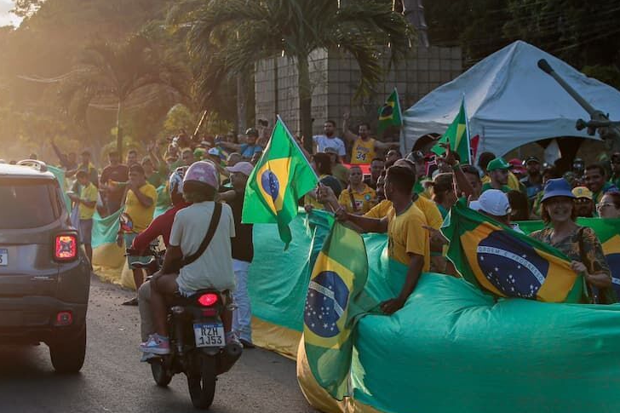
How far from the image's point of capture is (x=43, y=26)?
253ft

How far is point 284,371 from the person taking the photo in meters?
11.3

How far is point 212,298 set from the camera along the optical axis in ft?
30.9

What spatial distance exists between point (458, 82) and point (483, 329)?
20.6 meters

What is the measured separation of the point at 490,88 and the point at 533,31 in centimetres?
2726

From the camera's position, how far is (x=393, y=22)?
2490 centimetres

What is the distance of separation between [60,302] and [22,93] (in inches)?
2791

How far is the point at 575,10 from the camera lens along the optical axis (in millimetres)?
50894

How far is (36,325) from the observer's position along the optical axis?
407 inches

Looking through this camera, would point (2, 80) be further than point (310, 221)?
Yes

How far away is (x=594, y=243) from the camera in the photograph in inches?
318

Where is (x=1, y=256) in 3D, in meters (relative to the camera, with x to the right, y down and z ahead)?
(-2.44, 0.40, 10.31)

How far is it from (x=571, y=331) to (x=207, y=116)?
20344 mm

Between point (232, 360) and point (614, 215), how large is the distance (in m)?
4.02

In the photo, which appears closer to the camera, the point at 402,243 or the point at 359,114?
the point at 402,243

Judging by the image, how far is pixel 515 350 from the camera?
6969 mm

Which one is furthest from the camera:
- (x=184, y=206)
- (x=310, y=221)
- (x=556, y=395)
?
(x=310, y=221)

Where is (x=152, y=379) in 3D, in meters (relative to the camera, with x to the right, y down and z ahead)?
(-1.28, 1.41, 10.62)

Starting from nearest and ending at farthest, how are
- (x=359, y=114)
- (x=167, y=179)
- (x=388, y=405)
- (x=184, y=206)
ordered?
(x=388, y=405) < (x=184, y=206) < (x=167, y=179) < (x=359, y=114)

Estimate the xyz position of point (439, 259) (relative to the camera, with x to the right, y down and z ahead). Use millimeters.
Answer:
(990, 405, 9912)

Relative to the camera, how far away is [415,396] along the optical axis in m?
7.71

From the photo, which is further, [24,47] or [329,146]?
[24,47]

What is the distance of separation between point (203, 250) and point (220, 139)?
15818 millimetres
